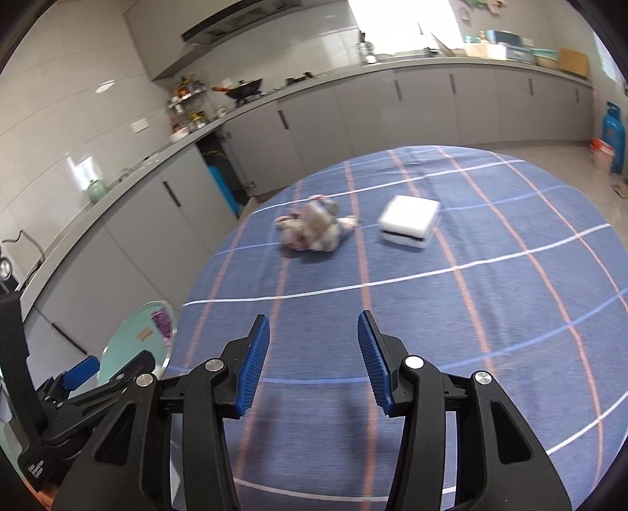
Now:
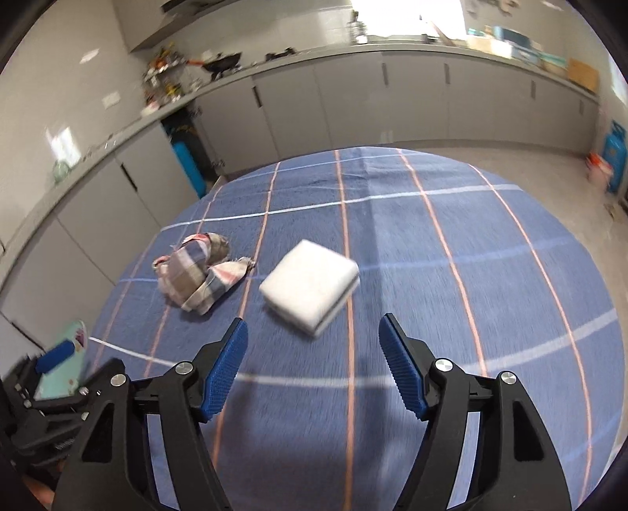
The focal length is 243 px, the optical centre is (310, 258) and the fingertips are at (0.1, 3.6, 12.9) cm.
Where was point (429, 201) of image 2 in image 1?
[468, 174]
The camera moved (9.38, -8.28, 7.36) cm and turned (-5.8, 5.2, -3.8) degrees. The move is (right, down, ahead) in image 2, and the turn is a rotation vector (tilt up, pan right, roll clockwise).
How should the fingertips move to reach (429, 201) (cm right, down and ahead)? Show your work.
Match in image 1: (468, 174)
Lens distortion: too large to triangulate
Depth ~ 23.1 cm
Right of the camera ~ 12.7 cm
Down from the camera ~ -6.1 cm
From the fingertips = (right, down, depth) - fingertips = (12.7, -6.1, 23.1) - (0.1, 3.6, 12.9) = (12.6, -9.7, 10.2) cm
Between the fingers? no
